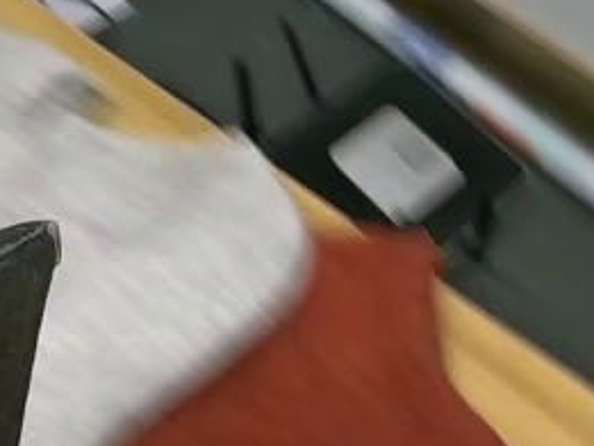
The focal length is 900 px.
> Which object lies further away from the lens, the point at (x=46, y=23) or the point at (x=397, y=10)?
the point at (x=397, y=10)
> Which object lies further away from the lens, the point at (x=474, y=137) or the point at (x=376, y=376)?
the point at (x=474, y=137)
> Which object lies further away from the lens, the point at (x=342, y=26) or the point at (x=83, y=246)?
the point at (x=342, y=26)
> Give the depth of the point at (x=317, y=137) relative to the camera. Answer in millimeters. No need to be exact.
around 975 mm
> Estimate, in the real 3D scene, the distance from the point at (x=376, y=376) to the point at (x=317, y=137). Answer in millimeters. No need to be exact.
around 744 mm
